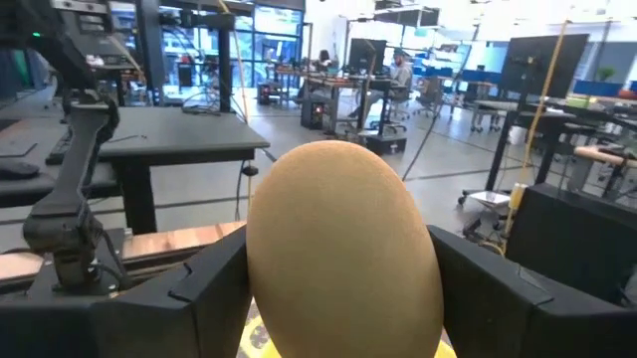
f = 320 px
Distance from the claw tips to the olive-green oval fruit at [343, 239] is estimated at 29mm.
